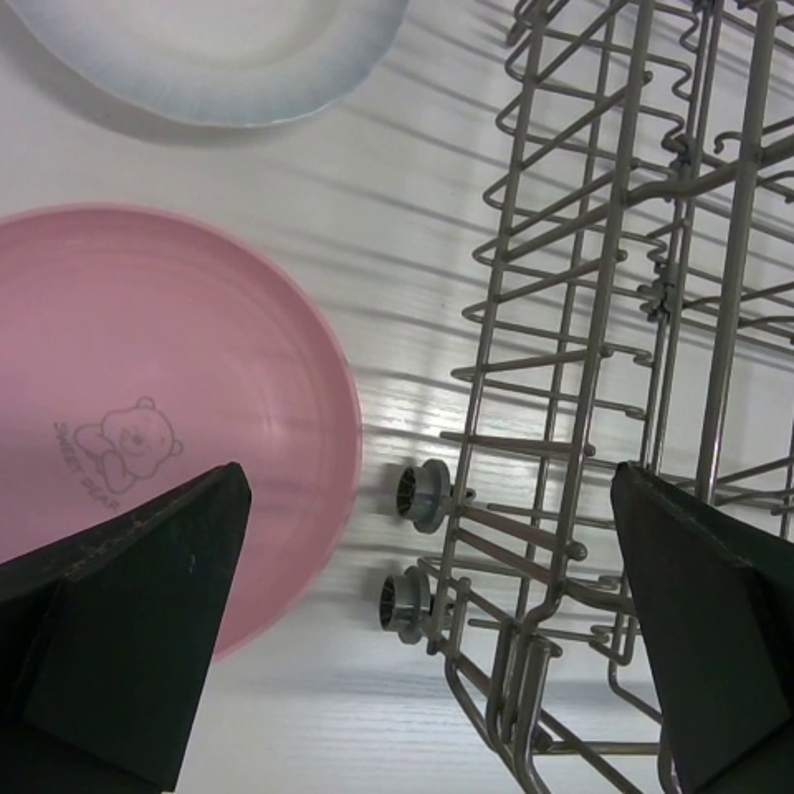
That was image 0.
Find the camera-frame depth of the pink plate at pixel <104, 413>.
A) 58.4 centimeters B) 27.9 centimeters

B

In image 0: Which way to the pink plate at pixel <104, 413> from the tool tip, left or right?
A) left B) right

A

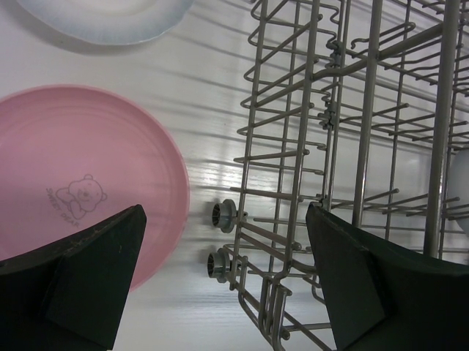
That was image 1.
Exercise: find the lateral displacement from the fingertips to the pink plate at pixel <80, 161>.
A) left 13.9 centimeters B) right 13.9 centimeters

A

